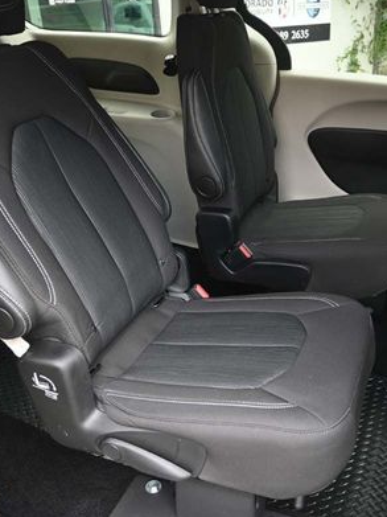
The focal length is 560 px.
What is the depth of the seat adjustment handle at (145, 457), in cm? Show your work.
Edge pixels: (100, 444), (190, 478)
Physical size ≈ 18.4 cm
Size in the image = √((190 − 100)² + (478 − 444)²) = 96 px
Distance from the camera = focal length × physical size ÷ size in the image = 560 × 18.4 ÷ 96 = 107.3 cm
